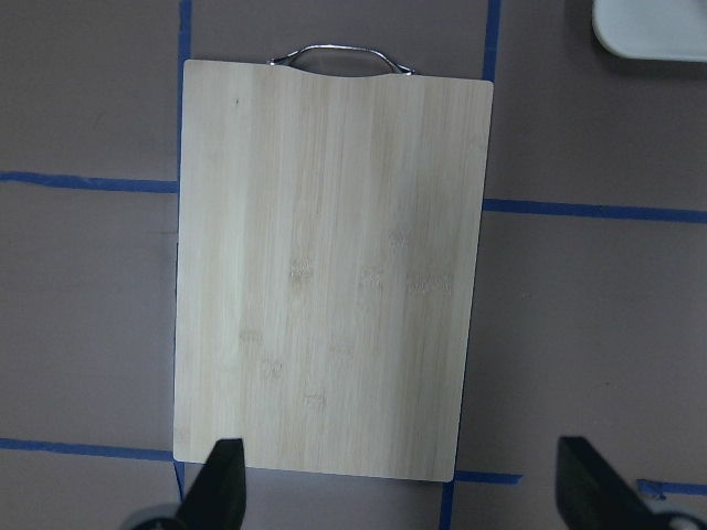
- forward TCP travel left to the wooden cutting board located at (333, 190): 0.262 meters
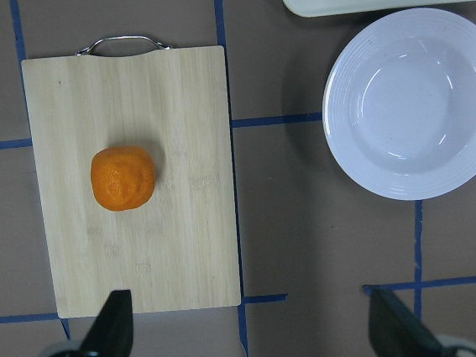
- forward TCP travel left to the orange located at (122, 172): 0.260 meters
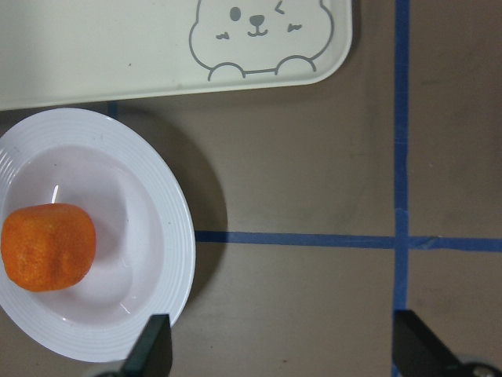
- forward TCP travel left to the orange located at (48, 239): 0.121 meters
